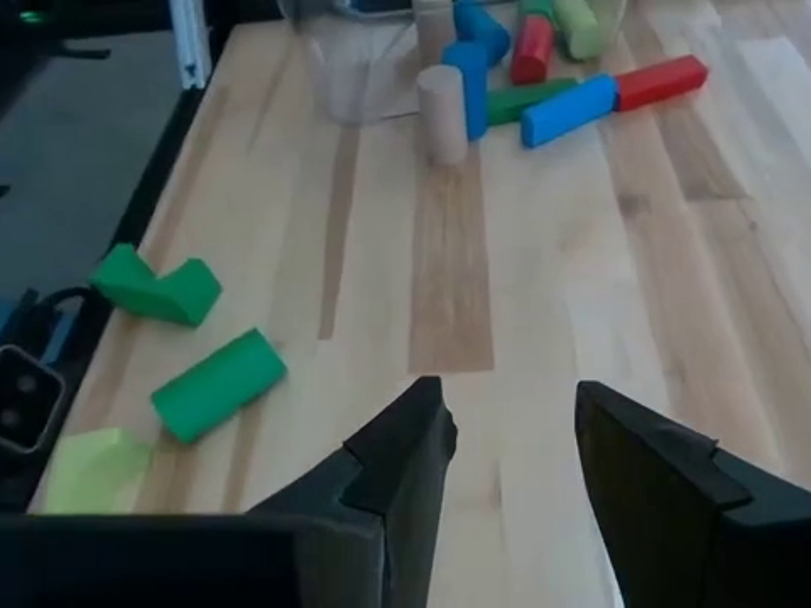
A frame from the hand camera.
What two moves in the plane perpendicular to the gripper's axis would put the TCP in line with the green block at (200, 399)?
Left: 13.8 centimeters, down: 7.9 centimeters
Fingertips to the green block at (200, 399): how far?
Approximately 21.1 centimeters
